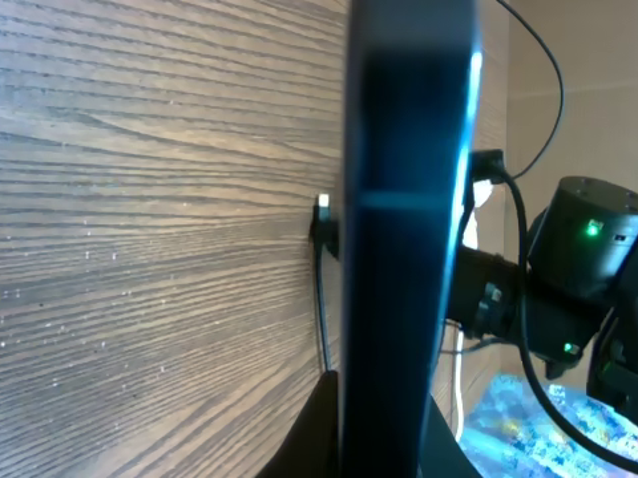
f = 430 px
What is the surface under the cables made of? Wood
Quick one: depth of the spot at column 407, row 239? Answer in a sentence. Relative to the camera, the spot at column 407, row 239 sits at a depth of 4.5 centimeters.
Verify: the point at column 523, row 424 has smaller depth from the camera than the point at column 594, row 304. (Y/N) N
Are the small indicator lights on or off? The small indicator lights are on.
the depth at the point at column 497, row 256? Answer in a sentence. From the lens, the point at column 497, row 256 is about 30.2 centimeters away.
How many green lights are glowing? Two
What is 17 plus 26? 17 plus 26 is 43.
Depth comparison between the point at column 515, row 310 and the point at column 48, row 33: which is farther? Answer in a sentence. Of the point at column 515, row 310 and the point at column 48, row 33, the camera is farther from the point at column 515, row 310.
